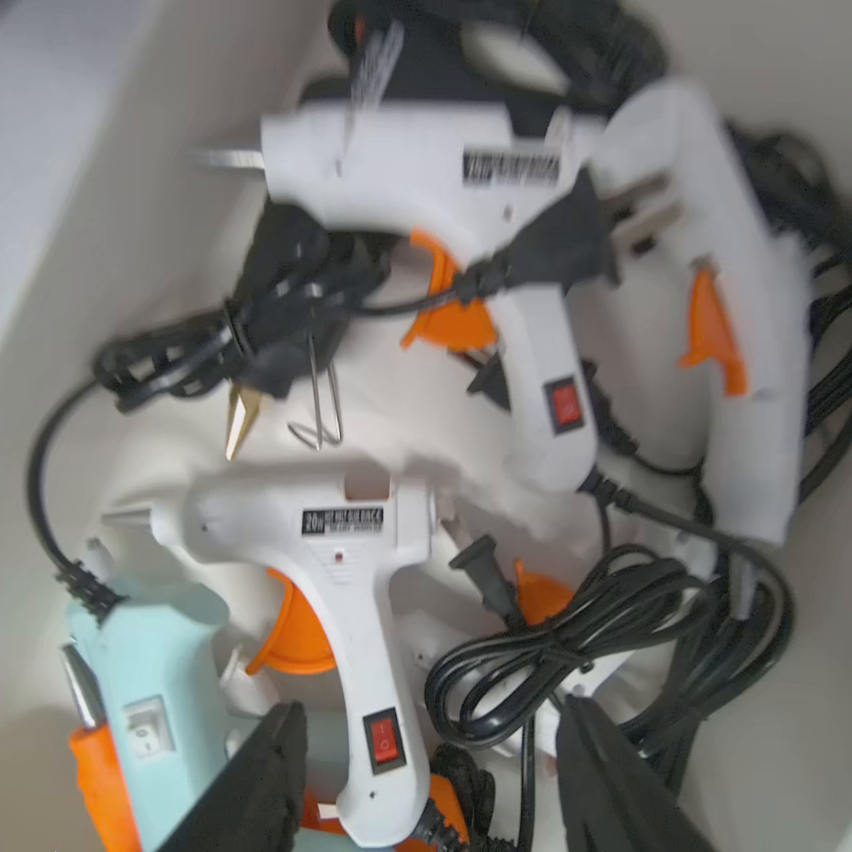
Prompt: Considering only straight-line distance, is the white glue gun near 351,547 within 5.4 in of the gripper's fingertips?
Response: yes

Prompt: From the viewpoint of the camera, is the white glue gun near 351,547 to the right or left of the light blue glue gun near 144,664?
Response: right

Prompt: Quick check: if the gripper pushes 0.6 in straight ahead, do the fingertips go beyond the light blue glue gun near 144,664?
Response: no

